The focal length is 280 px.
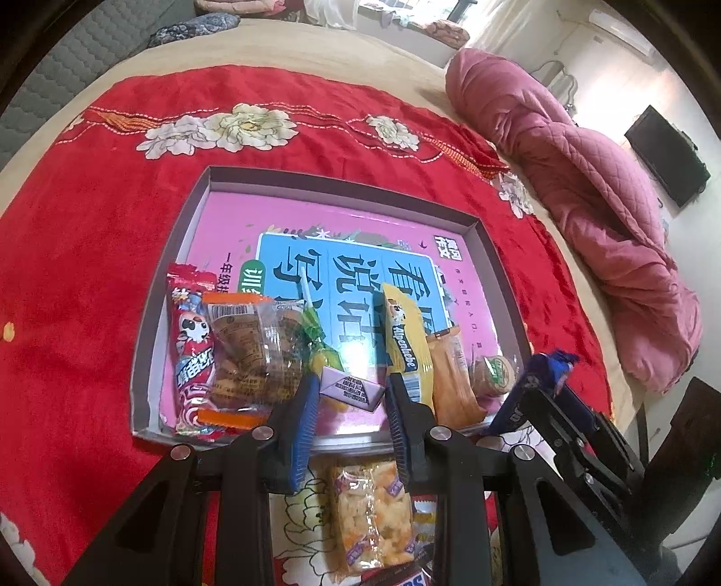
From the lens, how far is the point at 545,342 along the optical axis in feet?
0.961

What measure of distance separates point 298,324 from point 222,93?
1.331ft

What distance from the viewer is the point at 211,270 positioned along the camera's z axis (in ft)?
0.621

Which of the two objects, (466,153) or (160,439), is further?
(466,153)

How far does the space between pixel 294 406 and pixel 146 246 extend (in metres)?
0.191

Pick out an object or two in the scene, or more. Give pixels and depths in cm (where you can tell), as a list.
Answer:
- yellow Alpenliebe stick (406,343): 18.8 cm
- clear biscuit pack (253,356)
- small purple candy (352,391): 12.4 cm
- rice-cracker pack (374,519): 13.0 cm
- orange pack (451,379): 18.7 cm
- shallow box tray (149,343): 13.4 cm

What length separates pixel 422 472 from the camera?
0.065 m

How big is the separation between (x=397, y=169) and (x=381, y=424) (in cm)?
30.5

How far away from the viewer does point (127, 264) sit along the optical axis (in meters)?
0.162

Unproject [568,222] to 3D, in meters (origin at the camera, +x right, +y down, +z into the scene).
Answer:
(0.506, -0.206, 0.494)

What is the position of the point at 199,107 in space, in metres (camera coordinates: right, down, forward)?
(-0.222, -0.288, 0.273)

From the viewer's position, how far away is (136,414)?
10.6 cm

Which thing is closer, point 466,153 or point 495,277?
point 495,277

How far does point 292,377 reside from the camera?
0.502 ft

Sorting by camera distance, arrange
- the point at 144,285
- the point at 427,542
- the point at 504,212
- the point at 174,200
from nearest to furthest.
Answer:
the point at 427,542, the point at 144,285, the point at 174,200, the point at 504,212

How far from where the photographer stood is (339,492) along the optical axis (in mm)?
135

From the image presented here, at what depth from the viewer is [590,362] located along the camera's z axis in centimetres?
30.7

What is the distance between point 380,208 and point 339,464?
23.7 centimetres
